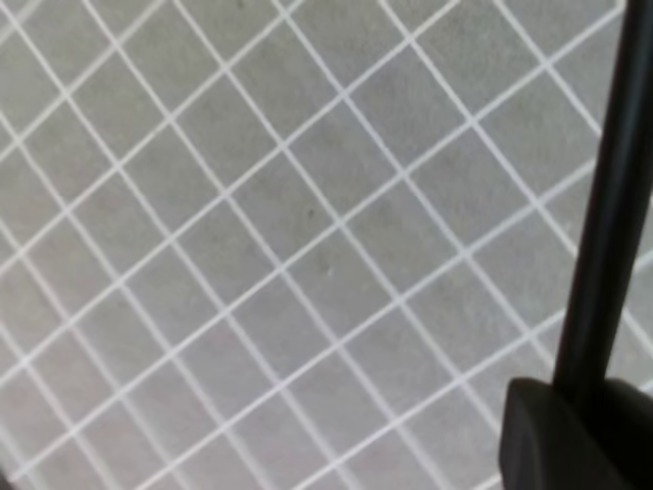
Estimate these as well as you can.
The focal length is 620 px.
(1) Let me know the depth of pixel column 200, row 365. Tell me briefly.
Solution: The distance from the camera to pixel column 200, row 365 is 32.3 centimeters.
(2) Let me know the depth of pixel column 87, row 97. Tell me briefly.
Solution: The distance from the camera to pixel column 87, row 97 is 32.3 centimeters.
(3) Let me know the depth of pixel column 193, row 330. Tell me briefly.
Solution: The distance from the camera to pixel column 193, row 330 is 32.2 centimeters.
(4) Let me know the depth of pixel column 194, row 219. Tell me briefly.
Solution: The distance from the camera to pixel column 194, row 219 is 31.6 centimeters.
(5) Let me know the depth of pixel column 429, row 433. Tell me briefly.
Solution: The distance from the camera to pixel column 429, row 433 is 29.9 centimeters.
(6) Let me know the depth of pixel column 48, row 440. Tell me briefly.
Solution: The distance from the camera to pixel column 48, row 440 is 34.9 centimeters.
